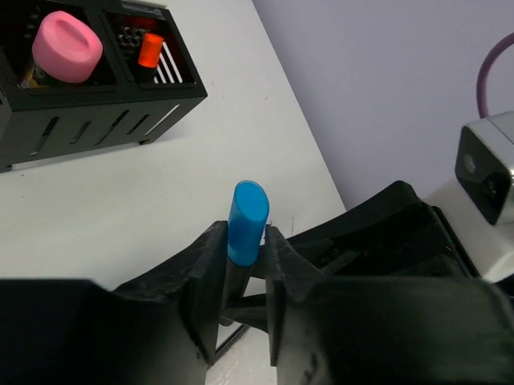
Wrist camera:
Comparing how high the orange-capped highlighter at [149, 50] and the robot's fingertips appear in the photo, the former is higher.
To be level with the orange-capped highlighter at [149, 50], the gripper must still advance 25.3 centimeters.
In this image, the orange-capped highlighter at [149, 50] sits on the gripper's left.
